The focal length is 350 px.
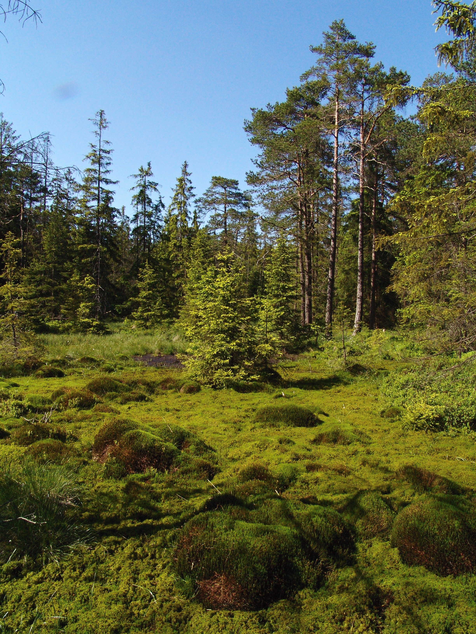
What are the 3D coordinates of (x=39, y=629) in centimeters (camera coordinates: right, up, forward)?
(-138, -218, 244)

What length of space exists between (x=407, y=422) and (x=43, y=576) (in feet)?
22.0

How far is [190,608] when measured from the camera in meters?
2.78

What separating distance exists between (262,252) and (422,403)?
1727cm

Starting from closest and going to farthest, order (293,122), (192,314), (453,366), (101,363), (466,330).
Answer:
(453,366)
(466,330)
(101,363)
(192,314)
(293,122)

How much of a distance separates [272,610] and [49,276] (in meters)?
32.1

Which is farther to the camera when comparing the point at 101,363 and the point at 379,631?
the point at 101,363

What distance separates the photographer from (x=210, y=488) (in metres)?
4.60

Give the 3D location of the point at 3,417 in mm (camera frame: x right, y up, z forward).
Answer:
(-4444, -1900, 6633)

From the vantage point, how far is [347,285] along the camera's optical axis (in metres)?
29.0

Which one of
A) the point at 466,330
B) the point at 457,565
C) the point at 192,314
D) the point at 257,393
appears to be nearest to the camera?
the point at 457,565

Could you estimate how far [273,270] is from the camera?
16734mm

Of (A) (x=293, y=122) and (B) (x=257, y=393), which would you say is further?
(A) (x=293, y=122)

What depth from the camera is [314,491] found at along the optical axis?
4.58 m

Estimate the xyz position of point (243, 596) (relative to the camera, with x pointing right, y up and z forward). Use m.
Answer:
(0.05, -2.28, 2.85)

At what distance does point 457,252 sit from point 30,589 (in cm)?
912

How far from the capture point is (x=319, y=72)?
61.3 feet

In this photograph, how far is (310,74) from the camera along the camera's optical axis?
19078 mm

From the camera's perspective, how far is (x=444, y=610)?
2.72 m

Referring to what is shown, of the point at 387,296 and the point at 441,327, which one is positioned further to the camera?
the point at 387,296

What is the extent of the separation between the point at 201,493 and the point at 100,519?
123 centimetres

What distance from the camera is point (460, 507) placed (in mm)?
3918

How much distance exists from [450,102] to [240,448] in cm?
1134
